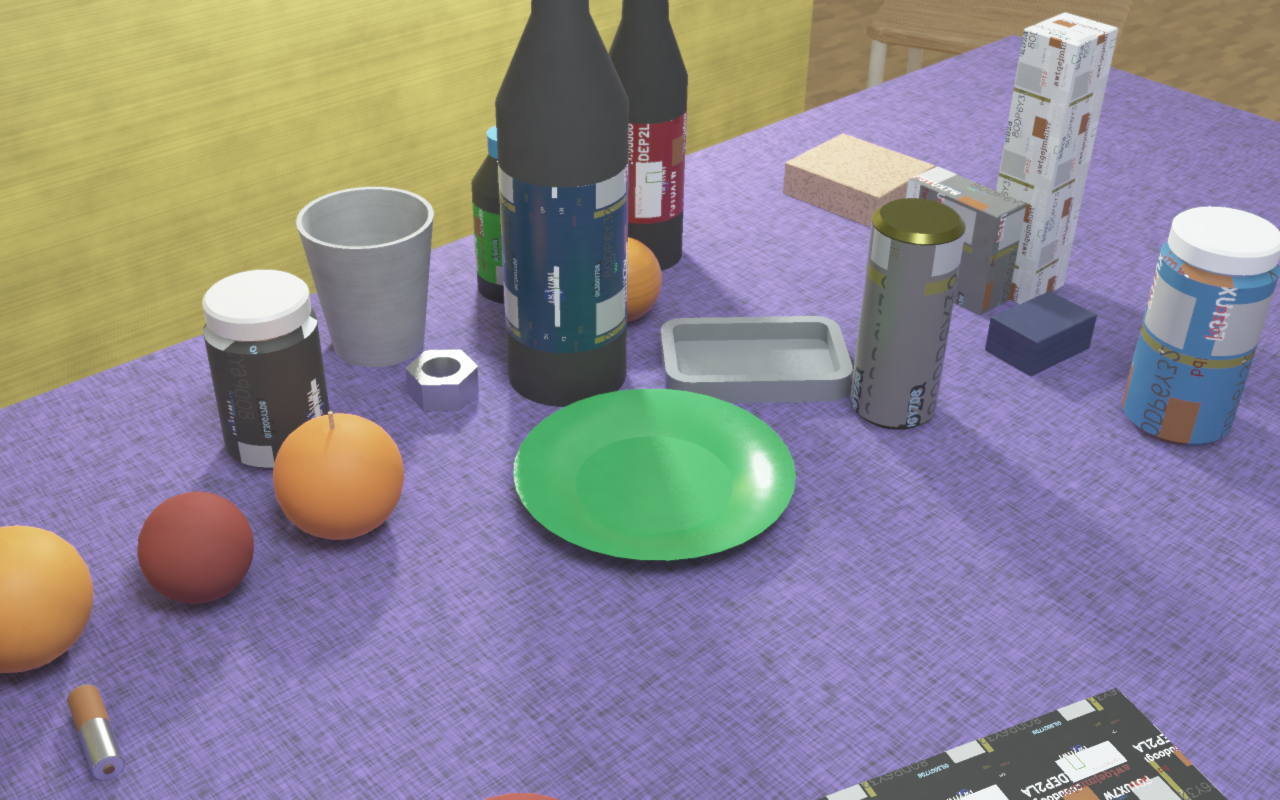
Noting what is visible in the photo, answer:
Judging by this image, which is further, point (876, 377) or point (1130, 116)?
point (1130, 116)

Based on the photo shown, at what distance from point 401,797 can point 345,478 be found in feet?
0.582

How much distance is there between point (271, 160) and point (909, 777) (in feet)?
2.918

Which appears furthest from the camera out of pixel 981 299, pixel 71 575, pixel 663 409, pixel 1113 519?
pixel 981 299

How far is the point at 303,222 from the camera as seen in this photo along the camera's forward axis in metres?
0.874

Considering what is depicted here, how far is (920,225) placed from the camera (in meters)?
0.785

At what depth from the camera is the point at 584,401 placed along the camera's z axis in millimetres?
847

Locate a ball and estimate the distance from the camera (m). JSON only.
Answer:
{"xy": [195, 547], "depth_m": 0.683}

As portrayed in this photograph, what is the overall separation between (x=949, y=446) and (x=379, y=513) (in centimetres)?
34.0

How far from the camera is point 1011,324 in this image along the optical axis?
90.4cm

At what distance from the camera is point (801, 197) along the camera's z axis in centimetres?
110.5

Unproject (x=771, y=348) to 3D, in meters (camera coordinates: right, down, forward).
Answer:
(0.087, -0.034, 0.921)

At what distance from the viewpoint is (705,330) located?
923 millimetres

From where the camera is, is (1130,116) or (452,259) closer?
(452,259)

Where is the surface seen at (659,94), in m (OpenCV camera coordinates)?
(0.013, -0.204, 0.933)

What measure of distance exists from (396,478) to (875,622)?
0.262m

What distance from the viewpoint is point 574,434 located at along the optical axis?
0.825 metres

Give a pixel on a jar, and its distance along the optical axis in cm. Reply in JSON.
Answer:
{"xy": [263, 361], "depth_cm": 76.3}

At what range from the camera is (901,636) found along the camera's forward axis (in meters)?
0.704
